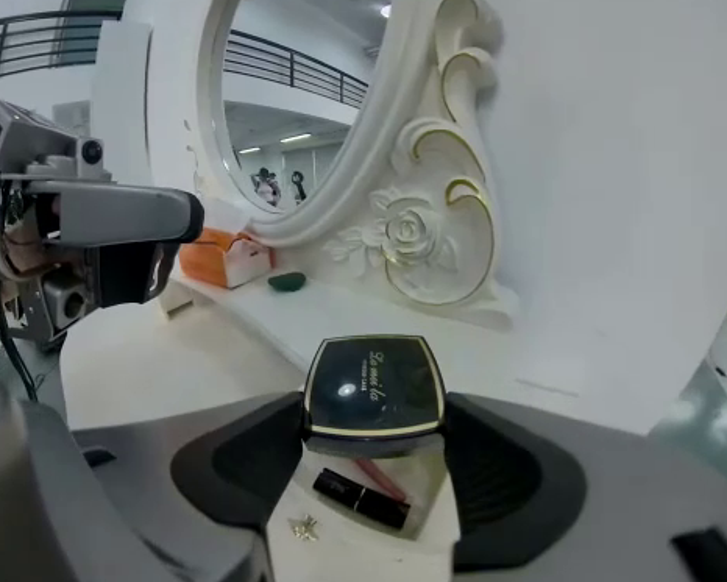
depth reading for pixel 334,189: 25cm.
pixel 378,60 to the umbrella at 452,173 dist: Not in the image.
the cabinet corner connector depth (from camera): Not found.
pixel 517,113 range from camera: 15cm.
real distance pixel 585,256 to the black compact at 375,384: 23cm.
